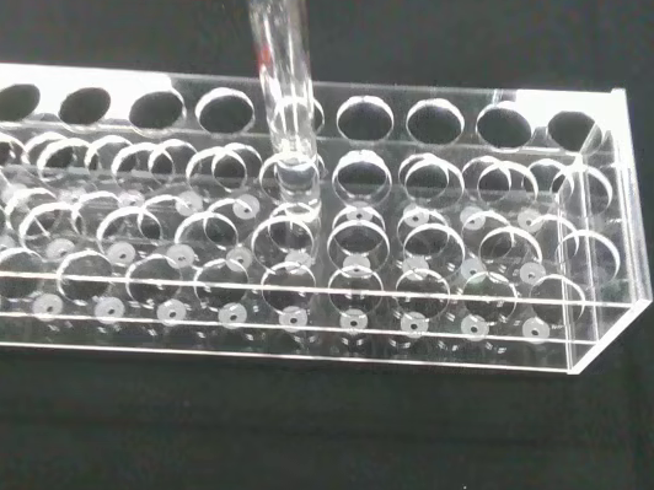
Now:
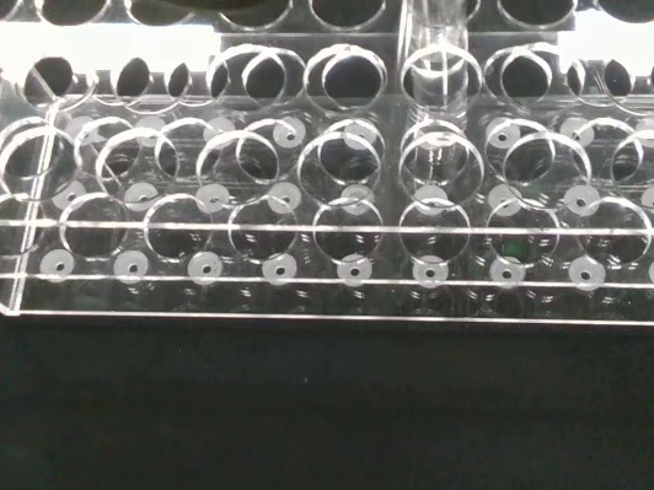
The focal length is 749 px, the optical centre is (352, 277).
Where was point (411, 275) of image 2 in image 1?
[277, 321]
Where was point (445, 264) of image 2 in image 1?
[303, 313]
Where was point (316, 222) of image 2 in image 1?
[197, 278]
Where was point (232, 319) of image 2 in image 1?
[131, 352]
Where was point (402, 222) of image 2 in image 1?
[265, 281]
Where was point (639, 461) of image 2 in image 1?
[442, 470]
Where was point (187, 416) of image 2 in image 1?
[87, 430]
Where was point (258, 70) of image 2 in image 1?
[157, 161]
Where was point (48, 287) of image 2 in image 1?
out of view
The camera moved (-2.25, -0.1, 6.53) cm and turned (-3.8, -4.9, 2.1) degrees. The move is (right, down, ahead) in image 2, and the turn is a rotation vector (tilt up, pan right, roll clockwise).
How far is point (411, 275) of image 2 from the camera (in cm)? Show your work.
Match in image 1: (277, 321)
Lens distortion: small
Corrected for the turn = (277, 321) rotated by (3.8, 4.9, -2.1) degrees = (342, 273)
Parallax in x = 342 − 411 = -69 px
Pixels from centre = 342 − 352 = -10 px
Depth = (focal length × move right − pixels from centre × move ahead) / parallax = (749 × (-2.25) − (-10) × 6.53) / (-69) = (-1685.25 − (-65.3)) / (-69) = -1619.95 / (-69) = 23.5 cm
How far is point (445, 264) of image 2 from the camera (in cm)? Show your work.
Match in image 1: (303, 313)
Lens distortion: small
Corrected for the turn = (303, 313) rotated by (3.8, 4.9, -2.1) degrees = (368, 264)
Parallax in x = 368 − 445 = -77 px
Pixels from centre = 368 − 352 = 16 px
Depth = (focal length × move right − pixels from centre × move ahead) / parallax = (749 × (-2.25) − 16 × 6.53) / (-77) = (-1685.25 − 104.48) / (-77) = -1789.73 / (-77) = 23.2 cm
